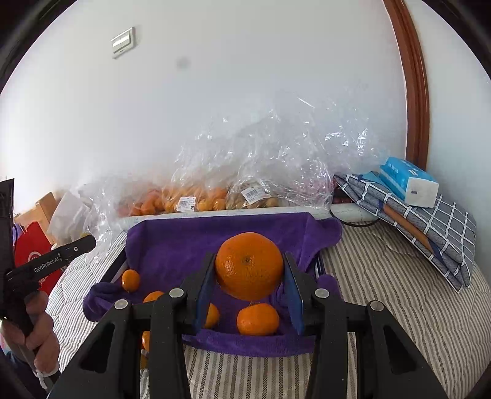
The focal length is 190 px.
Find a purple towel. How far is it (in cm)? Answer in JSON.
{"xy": [164, 249], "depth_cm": 31.9}
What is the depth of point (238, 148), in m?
0.415
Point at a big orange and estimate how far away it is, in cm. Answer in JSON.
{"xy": [249, 261], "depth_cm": 10.1}
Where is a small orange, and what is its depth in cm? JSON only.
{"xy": [260, 319], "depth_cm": 15.9}
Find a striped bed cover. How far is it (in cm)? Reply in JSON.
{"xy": [374, 263], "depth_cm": 22.9}
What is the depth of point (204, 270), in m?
0.097
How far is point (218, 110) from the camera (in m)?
0.403
